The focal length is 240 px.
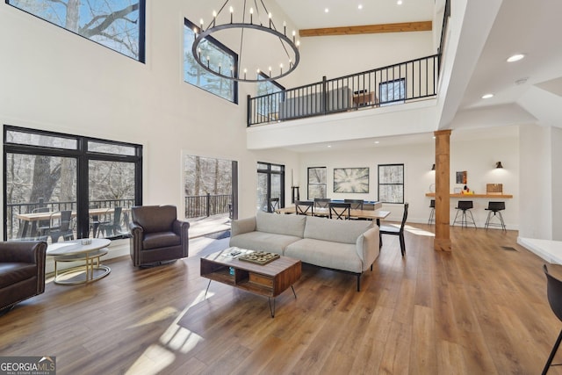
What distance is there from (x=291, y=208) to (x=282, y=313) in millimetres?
4016

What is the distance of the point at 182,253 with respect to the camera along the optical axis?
13.4ft

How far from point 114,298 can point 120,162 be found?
2.60 m

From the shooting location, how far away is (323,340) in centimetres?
206

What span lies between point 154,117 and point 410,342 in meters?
5.33

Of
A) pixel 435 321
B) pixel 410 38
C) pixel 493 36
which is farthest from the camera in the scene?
pixel 410 38

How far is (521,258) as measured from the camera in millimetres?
4262

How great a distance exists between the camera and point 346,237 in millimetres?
3586

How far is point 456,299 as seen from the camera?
278 centimetres

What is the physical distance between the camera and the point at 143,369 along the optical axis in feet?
5.65

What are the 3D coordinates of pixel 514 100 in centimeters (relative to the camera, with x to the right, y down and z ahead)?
(400, -149, 414)

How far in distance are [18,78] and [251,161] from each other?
5046mm

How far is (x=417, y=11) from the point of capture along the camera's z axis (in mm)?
7680

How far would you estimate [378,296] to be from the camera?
9.46 ft

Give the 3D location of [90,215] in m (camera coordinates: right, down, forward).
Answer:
(-3.20, 0.47, 4.05)

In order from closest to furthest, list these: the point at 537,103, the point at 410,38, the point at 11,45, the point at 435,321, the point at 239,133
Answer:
the point at 435,321
the point at 11,45
the point at 537,103
the point at 239,133
the point at 410,38

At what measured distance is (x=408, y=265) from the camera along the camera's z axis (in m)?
3.95

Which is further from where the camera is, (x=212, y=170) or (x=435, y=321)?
(x=212, y=170)

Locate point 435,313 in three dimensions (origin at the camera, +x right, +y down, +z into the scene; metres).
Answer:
(1.60, 1.30, 2.50)

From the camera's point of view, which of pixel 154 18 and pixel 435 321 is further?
pixel 154 18

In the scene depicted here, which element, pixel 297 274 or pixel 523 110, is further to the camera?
pixel 523 110

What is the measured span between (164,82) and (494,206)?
29.0ft

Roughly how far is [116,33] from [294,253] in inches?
196
